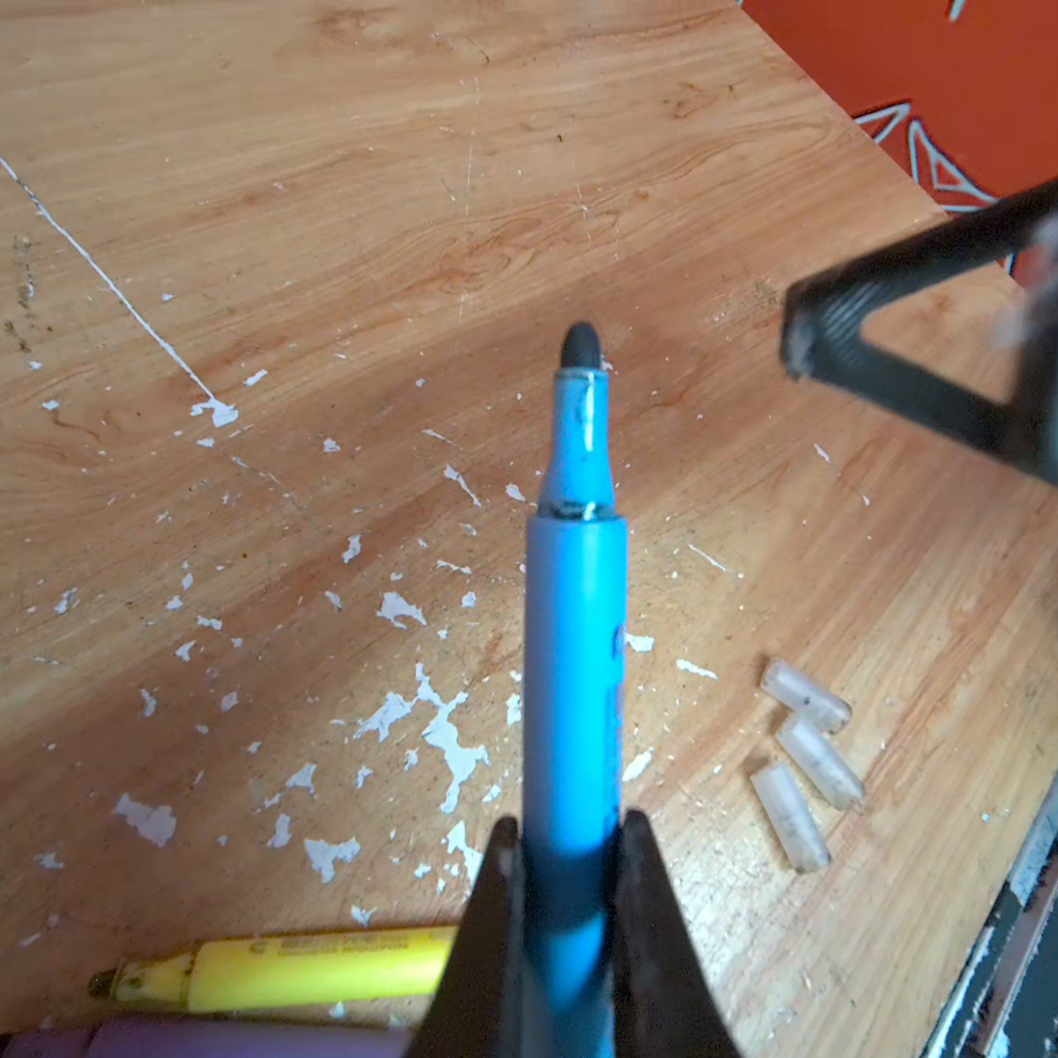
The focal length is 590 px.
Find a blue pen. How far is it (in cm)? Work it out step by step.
Pixel: (577, 534)
Edge pixels: (525, 689), (620, 691)
Apparent size = √((620 − 525)² + (691 − 689)²) = 95 px
Real size ≈ 1.3 cm
Distance from the camera = focal length × real size ÷ apparent size = 590 × 1.3 ÷ 95 = 8.1 cm
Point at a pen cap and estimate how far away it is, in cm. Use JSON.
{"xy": [823, 765], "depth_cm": 24.4}
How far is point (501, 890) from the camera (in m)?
0.072
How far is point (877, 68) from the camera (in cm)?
54.9
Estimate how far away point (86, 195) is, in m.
0.268
